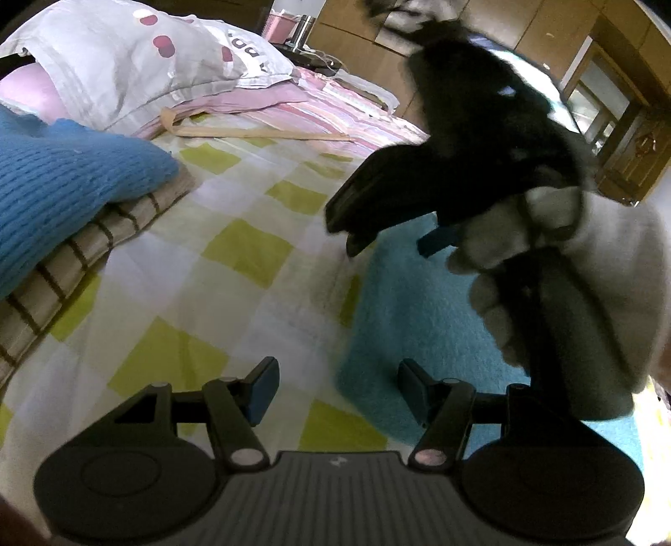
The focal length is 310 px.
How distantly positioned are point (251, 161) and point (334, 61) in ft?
4.47

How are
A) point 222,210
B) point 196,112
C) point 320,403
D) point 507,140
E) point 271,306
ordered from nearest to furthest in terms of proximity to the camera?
point 507,140 < point 320,403 < point 271,306 < point 222,210 < point 196,112

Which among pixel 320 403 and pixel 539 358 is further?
pixel 320 403

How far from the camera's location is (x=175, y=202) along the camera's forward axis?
0.23m

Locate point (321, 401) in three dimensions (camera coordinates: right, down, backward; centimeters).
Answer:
(-1.0, 6.2, -17.2)

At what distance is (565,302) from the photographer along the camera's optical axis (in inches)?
3.51

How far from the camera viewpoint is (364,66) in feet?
5.53

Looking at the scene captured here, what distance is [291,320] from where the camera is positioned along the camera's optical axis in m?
0.20

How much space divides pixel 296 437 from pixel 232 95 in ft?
1.71

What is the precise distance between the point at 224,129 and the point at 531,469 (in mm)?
443

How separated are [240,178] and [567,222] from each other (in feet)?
0.94

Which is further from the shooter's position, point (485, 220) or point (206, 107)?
point (206, 107)

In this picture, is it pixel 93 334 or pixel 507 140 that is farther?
pixel 93 334

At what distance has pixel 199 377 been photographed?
0.15m

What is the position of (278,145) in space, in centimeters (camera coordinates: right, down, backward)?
(-8.3, -20.4, -39.8)

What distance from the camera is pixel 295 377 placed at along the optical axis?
17.5 cm

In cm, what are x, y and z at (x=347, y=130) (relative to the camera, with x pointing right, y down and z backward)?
(1.9, -35.9, -63.4)

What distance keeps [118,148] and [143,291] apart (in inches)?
3.71

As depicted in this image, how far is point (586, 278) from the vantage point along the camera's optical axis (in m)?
0.08

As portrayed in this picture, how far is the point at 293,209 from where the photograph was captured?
28.5cm

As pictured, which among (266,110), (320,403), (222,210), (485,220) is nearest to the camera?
(485,220)

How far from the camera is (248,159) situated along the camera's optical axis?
1.079 ft

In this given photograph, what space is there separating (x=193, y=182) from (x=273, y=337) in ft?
0.53
